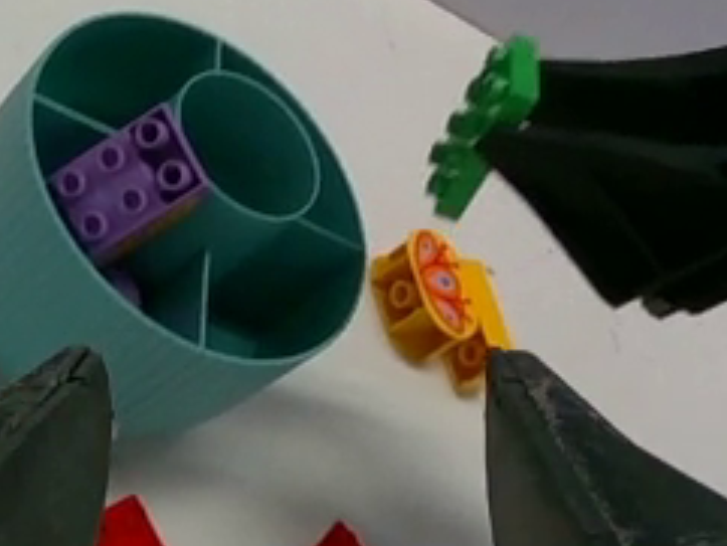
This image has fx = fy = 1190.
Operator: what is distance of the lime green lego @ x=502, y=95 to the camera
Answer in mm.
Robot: Approximately 386 mm.
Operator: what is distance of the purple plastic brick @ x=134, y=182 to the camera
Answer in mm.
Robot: Approximately 386 mm.
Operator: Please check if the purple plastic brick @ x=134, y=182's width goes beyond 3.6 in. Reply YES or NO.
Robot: NO.
